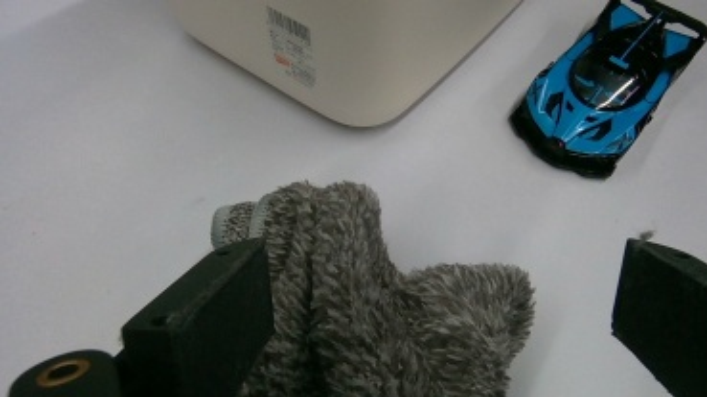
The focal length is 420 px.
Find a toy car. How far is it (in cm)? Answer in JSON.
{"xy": [583, 114], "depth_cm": 23.3}
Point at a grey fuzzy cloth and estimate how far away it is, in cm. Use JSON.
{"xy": [376, 384], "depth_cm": 10.0}
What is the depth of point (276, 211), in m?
0.163
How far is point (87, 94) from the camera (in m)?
0.234
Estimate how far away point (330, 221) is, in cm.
13.0
